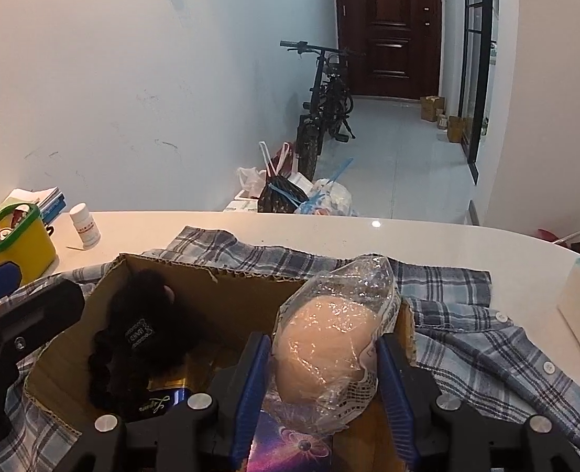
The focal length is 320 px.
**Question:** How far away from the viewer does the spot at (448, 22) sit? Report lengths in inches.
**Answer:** 97.6 inches

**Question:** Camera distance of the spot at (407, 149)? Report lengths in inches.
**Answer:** 91.4 inches

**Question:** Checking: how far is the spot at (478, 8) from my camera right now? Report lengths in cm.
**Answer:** 154.4 centimeters

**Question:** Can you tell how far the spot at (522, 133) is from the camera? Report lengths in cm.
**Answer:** 100.2 centimeters

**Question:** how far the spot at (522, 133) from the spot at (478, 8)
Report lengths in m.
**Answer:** 1.357 meters

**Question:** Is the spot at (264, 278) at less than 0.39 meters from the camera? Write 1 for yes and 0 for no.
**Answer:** 1

